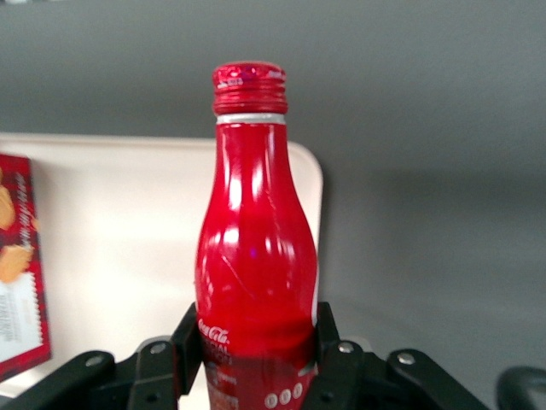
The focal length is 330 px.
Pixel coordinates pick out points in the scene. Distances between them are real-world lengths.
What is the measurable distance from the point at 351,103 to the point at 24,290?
338 mm

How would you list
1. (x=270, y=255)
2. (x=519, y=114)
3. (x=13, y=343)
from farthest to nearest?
(x=13, y=343)
(x=519, y=114)
(x=270, y=255)

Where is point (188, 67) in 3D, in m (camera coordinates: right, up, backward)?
(-0.079, 0.124, -0.292)

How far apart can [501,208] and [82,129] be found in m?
0.372

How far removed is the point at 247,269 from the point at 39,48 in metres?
0.352

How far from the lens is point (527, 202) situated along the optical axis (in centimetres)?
25.0

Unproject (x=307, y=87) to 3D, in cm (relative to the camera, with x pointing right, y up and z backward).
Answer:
(2.7, 10.2, -28.5)

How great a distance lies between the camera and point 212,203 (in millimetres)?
124

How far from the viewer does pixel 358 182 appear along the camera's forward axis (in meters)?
0.278

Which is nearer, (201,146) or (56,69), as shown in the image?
(201,146)

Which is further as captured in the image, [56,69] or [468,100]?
[56,69]

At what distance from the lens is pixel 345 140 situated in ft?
0.918

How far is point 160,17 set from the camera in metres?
0.298

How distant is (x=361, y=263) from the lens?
0.903ft

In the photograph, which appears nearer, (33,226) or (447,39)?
(447,39)

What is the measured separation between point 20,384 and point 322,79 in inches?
16.37

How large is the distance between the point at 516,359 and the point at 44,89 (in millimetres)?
477

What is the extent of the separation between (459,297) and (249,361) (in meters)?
0.207

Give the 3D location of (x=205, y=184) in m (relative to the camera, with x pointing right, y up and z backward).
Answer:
(-0.063, 0.018, -0.292)

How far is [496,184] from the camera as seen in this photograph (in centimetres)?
25.5

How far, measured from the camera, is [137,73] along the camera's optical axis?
0.987 feet

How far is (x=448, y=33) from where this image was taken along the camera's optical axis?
10.43 inches

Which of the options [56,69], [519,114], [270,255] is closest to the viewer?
[270,255]
